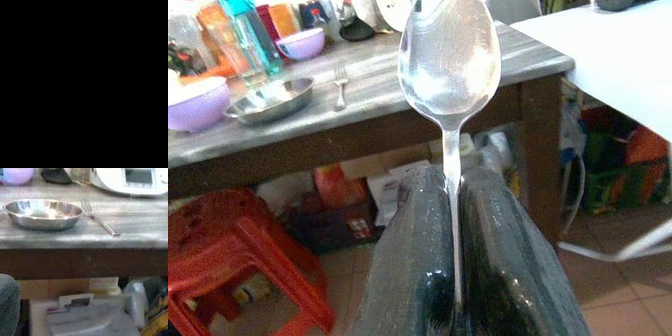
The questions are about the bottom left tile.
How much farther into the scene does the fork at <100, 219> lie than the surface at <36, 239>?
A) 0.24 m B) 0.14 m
B)

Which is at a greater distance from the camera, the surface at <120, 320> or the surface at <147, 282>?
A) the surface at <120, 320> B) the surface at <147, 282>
B)

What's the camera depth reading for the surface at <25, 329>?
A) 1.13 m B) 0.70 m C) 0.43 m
A)

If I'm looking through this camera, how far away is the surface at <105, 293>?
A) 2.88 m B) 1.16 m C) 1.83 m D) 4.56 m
B)

